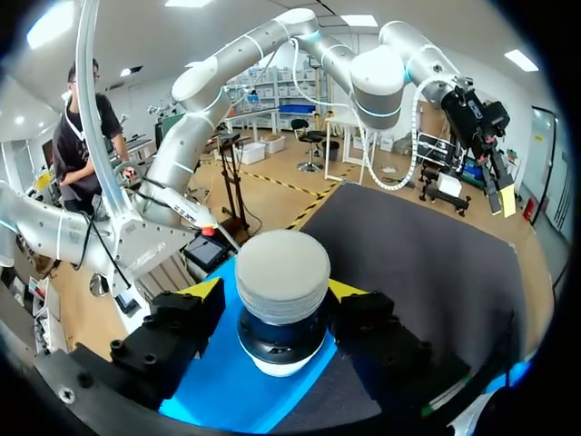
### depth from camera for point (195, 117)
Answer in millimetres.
Somewhere near 429 millimetres.

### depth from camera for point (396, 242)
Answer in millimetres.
Somewhere near 343 millimetres.

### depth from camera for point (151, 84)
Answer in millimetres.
Somewhere near 3856 millimetres.

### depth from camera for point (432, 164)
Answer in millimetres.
Somewhere near 2481 millimetres.

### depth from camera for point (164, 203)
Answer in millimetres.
Somewhere near 401 millimetres.

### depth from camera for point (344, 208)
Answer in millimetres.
Somewhere near 451 millimetres.

